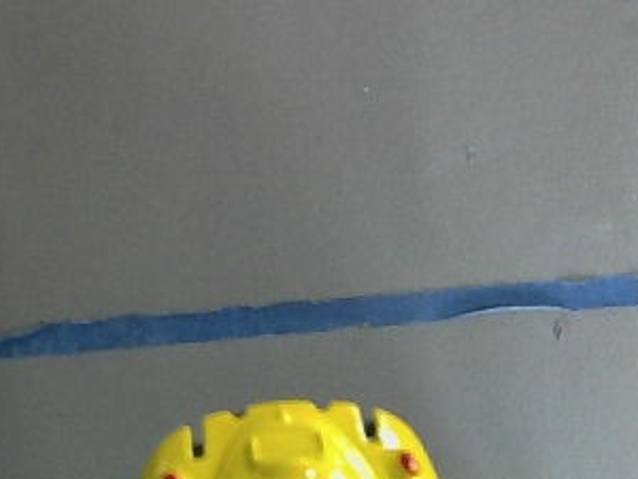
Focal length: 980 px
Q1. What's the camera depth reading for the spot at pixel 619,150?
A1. 308mm

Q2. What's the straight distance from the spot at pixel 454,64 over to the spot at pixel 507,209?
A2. 46mm

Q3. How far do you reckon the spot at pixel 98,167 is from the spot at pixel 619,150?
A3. 157mm

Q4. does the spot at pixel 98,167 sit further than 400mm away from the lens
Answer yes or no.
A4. no

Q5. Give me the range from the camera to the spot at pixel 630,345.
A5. 319mm

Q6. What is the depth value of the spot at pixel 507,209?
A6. 302mm

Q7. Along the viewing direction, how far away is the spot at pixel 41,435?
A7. 277mm

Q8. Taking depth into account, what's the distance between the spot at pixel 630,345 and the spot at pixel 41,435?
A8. 181mm

